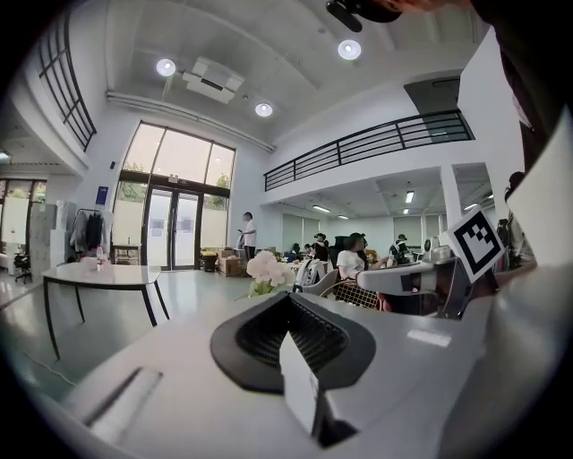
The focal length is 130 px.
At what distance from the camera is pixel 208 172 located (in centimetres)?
416.8

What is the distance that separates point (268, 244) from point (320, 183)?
317.6 cm

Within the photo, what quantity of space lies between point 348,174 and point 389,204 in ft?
9.985

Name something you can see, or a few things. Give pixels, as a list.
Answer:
- glass doors (175,229)
- small blue sign (101,194)

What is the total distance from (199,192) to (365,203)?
6008 mm

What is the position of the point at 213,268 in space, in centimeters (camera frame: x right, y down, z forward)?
(-233.0, 133.6, 394.6)

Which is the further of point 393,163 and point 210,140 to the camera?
point 210,140

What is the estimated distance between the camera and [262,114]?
3691 mm

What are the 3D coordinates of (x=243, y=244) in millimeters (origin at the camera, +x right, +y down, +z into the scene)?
(-1356, 546, 4136)

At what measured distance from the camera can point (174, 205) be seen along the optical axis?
343.7cm

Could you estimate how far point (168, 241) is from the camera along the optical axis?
3.281m

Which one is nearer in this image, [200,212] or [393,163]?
[393,163]

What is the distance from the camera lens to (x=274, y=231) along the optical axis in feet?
18.858

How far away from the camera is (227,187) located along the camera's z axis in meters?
4.678

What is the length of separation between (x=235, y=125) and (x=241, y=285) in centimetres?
535.9

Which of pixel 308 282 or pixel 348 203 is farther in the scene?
pixel 348 203

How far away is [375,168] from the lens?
2.631 metres

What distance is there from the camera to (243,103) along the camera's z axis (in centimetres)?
379.4
